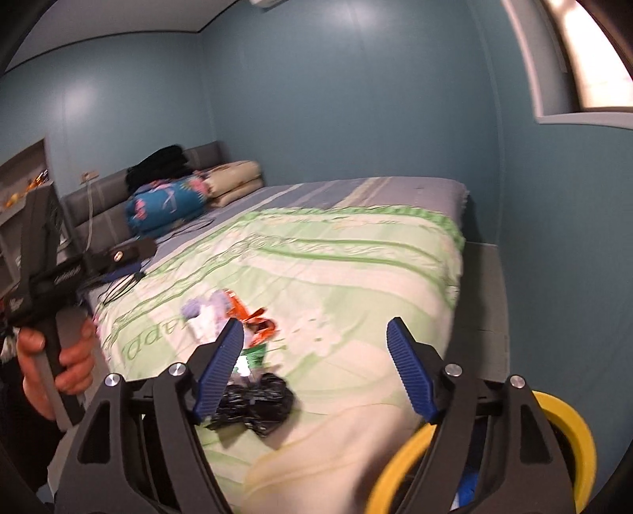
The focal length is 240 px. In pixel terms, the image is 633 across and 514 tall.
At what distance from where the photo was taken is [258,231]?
0.957 metres

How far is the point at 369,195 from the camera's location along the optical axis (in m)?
1.247

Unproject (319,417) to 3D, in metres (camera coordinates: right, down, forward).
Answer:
(0.004, 0.194, 0.248)

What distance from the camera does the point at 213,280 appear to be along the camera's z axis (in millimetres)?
663

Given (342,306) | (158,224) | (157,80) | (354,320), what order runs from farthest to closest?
(157,80)
(158,224)
(342,306)
(354,320)

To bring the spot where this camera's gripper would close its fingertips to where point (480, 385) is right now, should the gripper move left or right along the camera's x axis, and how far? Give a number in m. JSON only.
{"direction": "right", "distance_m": 0.060}

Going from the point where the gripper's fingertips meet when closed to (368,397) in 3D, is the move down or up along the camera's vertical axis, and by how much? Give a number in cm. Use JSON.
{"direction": "down", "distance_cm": 14.2}

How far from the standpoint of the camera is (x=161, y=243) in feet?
4.333

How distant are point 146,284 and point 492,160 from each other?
1.946 m

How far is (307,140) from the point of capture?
6.074 feet

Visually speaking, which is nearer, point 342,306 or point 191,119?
point 342,306

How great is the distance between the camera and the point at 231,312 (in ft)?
1.389

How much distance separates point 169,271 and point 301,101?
1652 millimetres

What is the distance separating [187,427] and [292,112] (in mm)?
2151

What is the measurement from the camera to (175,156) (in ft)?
5.053

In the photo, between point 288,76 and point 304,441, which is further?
point 288,76

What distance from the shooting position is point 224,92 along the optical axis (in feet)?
6.594

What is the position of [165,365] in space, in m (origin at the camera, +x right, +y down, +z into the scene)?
(-0.293, 0.212, 0.372)

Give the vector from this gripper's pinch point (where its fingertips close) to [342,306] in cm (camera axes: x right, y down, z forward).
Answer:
(4.5, 5.3, 30.5)

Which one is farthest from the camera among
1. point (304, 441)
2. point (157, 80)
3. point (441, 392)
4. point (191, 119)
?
point (191, 119)

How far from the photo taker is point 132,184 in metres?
1.366

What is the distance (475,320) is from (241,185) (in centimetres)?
201.5

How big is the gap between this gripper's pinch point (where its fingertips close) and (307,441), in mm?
201

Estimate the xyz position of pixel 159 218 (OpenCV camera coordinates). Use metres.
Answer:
(-1.075, -0.261, 1.401)

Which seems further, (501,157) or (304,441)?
(501,157)

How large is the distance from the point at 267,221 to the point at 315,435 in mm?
909

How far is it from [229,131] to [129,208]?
1.364 m
